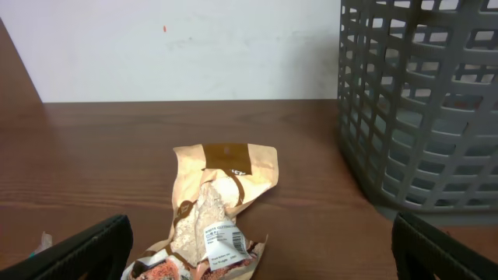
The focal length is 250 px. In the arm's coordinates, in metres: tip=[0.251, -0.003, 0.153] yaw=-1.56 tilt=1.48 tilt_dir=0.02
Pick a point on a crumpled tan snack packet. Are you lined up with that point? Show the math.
Crumpled tan snack packet: pixel (222, 206)
Where the gripper would land, going straight down: below the image
Offset right in the image ≈ -0.035 m
Offset up in the image ≈ 0.135 m
Image right, in the arm's axes = (cos(yaw), sin(yaw)) = (cos(-1.56), sin(-1.56)) = (0.011, -1.000)
Image up, in the arm's axes = (-sin(yaw), cos(yaw)) = (1.000, 0.011)
Move = offset right × image right + offset up × image up = -0.035 × (0.011, -1.000) + 0.135 × (1.000, 0.011) = (0.135, 0.036) m
Goal = tip + move = (0.251, -0.003) + (0.135, 0.036) = (0.386, 0.033) m
Length of the move = √(0.135² + 0.036²) = 0.140 m
Lined up (within 0.02 m)? 0.140 ≥ 0.02, so no
